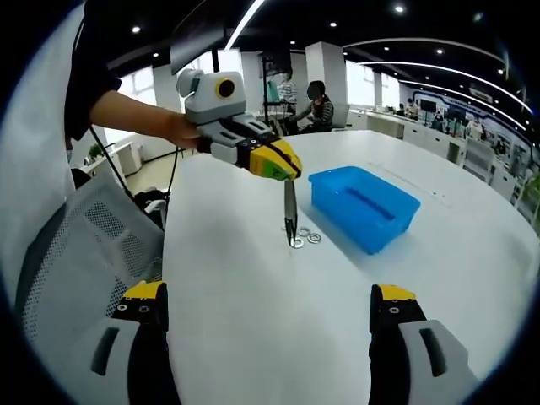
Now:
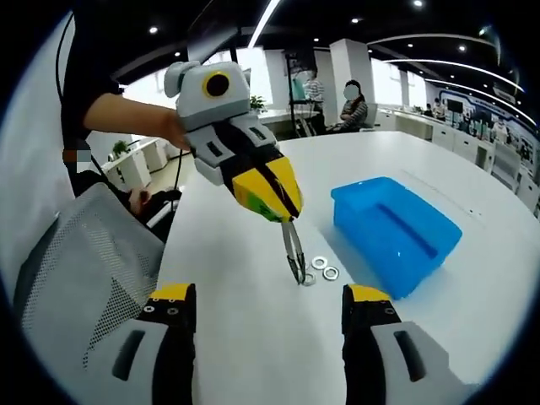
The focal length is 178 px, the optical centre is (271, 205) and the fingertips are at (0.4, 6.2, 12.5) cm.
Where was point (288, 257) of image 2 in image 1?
[286, 218]
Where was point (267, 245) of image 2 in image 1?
[260, 222]
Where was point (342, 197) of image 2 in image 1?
[318, 181]
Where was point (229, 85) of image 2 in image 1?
[234, 89]
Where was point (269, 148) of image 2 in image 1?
[269, 134]
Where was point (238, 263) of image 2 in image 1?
[236, 238]
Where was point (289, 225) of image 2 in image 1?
[291, 186]
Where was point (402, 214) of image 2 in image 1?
[369, 194]
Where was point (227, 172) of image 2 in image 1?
[243, 149]
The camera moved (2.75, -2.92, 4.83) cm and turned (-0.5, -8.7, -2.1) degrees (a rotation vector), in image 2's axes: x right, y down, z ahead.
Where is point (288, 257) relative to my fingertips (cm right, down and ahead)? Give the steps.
Same point in image 1: (286, 218)
Lens distortion: small
Corrected for the turn = (286, 218) rotated by (0.5, 8.7, 2.1) degrees = (313, 218)
Disparity in y = 218 - 257 = -39 px
Pixels from centre = 218 - 205 = 13 px
Depth = (focal length * move down - pixels from centre * move ahead) / disparity = (178 * (-2.92) - 13 * 4.83) / (-39) = (-519.76 - 62.79) / (-39) = -582.55 / (-39) = 14.9 cm
Right of the camera: about 1.5 cm
Down from the camera: about 4.5 cm
From the fingertips = (right, down, depth) - fingertips = (1.5, 4.5, 14.9) - (0.4, 6.2, 12.5) = (1.1, -1.7, 2.4) cm
If I closed now, would that point be between the fingertips? no
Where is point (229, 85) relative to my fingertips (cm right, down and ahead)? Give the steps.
Same point in image 1: (234, 89)
Lens distortion: large, but it has little effect on this depth
Corrected for the turn = (234, 89) rotated by (0.5, 8.7, 2.1) degrees = (266, 88)
Disparity in x = 266 - 229 = 37 px
Pixels from centre = 266 - 271 = -5 px
Depth = (focal length * move right - pixels from centre * move ahead) / disparity = (178 * 2.75 - (-5) * 4.83) / 37 = (489.5 - (-24.15)) / 37 = 513.65 / 37 = 13.9 cm
Right of the camera: about -3.9 cm
Down from the camera: about -11.5 cm
From the fingertips = (right, down, depth) - fingertips = (-3.9, -11.5, 13.9) - (0.4, 6.2, 12.5) = (-4.3, -17.7, 1.4) cm
If I closed now, would that point be between the fingertips? no
